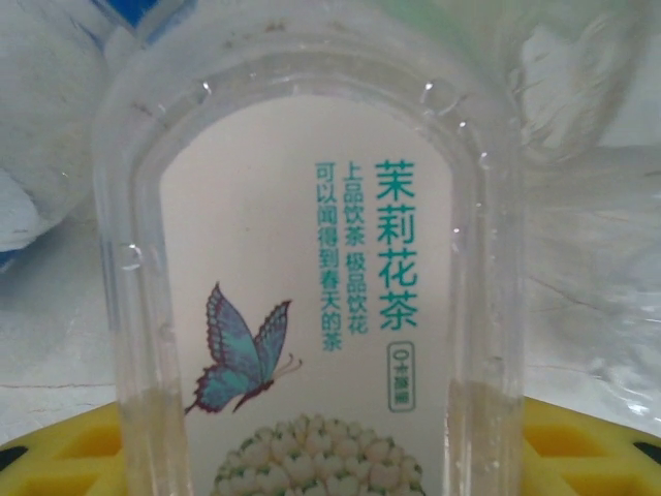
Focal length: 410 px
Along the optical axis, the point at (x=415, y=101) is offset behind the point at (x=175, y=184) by 5.0 centimeters.
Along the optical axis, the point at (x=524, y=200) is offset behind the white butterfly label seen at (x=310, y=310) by 5.5 centimeters.
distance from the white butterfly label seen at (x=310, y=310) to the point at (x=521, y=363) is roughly 8.6 centimeters
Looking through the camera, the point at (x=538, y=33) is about 10.5 centimeters away.
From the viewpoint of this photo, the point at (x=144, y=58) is 10.7 centimeters away.
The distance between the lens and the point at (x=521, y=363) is 11.4 centimeters.
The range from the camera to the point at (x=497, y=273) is 11.1 centimeters.
